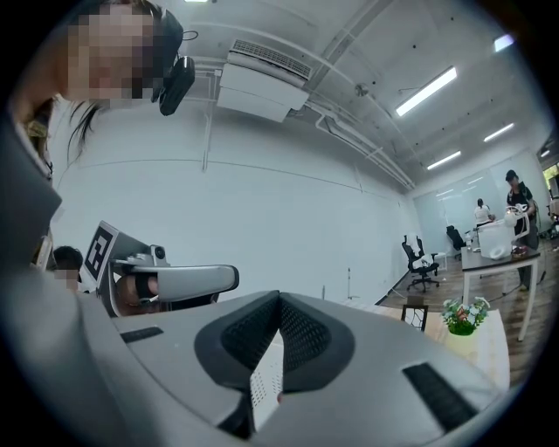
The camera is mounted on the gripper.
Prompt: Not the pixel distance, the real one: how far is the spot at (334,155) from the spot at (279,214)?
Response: Approximately 1.69m.

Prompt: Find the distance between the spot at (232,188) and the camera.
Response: Approximately 1.27m.

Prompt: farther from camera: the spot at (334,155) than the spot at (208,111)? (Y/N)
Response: Y.

